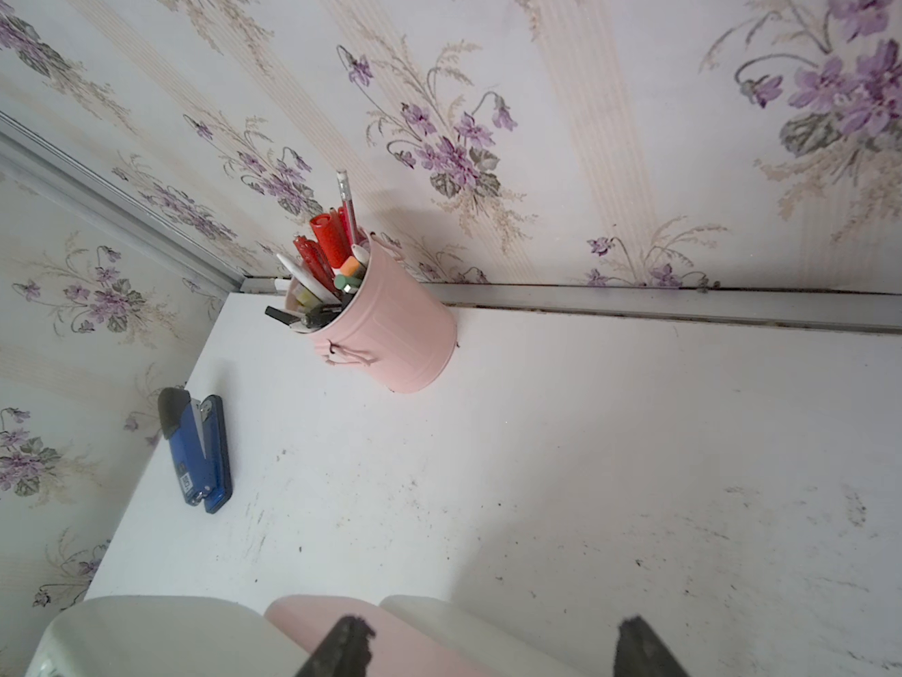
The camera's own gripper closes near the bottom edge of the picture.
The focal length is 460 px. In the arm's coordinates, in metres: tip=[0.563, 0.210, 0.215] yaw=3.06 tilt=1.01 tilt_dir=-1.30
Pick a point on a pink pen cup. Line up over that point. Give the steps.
Pink pen cup: at (391, 336)
Where the gripper would land: (665, 632)
Error right in the picture ≈ -0.164 m
Error up in the picture ≈ 0.193 m
Picture right, in the arm's axes = (cos(yaw), sin(yaw)) = (cos(3.06), sin(3.06)) = (-0.997, 0.082)
Picture up, in the arm's axes = (-sin(yaw), cos(yaw)) = (-0.082, -0.997)
Move = error right × picture right + error up × picture up = -0.164 × (-0.997, 0.082) + 0.193 × (-0.082, -0.997) = (0.148, -0.206) m
Target = tip + move = (0.563, 0.210) + (0.148, -0.206) = (0.711, 0.004) m
Distance to move = √(0.148² + (-0.206)²) = 0.254 m
Lined up to begin with (within 0.02 m)? 0.254 ≥ 0.02, so no
